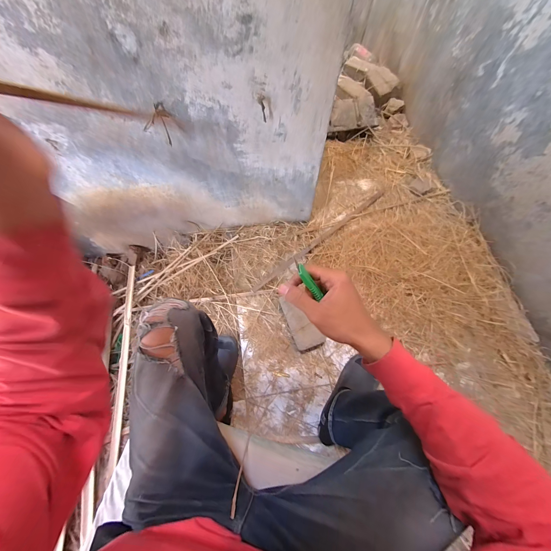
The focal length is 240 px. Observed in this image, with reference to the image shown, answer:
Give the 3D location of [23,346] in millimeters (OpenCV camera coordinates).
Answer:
(-222, 62, 208)

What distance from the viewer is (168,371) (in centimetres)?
40.4

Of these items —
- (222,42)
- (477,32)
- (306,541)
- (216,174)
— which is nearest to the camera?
(306,541)

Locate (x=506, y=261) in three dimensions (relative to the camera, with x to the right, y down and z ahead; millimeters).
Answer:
(902, -55, 926)

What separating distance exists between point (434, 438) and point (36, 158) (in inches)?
17.18

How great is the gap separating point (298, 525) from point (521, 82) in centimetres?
139.0

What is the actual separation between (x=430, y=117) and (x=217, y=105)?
3.869ft

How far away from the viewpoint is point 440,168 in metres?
1.173

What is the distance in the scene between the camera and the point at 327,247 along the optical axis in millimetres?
1016

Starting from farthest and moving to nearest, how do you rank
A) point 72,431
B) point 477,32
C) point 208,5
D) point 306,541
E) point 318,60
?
point 477,32
point 318,60
point 208,5
point 306,541
point 72,431

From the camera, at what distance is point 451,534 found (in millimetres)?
290

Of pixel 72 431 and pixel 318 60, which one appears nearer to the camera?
pixel 72 431

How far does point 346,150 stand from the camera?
1251 millimetres

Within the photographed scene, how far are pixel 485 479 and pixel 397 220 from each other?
0.993 m

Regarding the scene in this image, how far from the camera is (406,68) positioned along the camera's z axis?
1287 millimetres

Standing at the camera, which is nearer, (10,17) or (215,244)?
(10,17)

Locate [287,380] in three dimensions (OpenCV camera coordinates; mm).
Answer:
(41, 365, 824)

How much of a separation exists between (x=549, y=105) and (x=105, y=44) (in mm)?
1218

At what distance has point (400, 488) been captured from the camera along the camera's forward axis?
12.25 inches

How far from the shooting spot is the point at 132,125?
574 millimetres

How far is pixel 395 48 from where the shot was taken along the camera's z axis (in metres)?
1.335

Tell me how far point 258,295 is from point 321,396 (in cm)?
42.3
